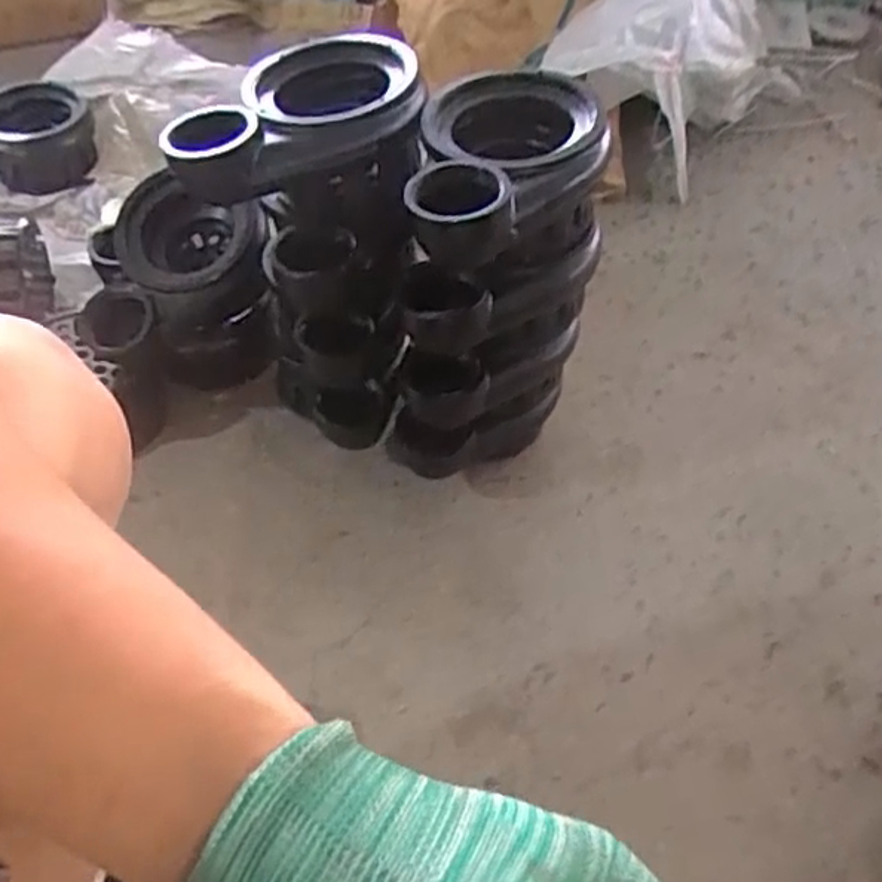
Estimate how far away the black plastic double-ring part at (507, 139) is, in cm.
69.2
